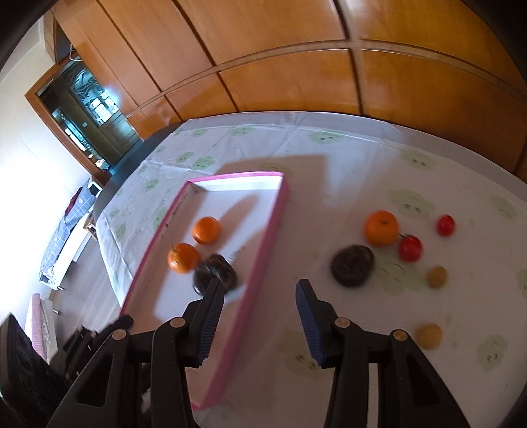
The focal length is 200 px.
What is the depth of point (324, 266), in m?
0.206
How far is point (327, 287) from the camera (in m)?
0.193
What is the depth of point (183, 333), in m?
0.071
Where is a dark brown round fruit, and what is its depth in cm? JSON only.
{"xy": [214, 273], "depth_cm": 21.1}
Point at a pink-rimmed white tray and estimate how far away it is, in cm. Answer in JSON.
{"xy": [263, 250], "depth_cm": 21.5}
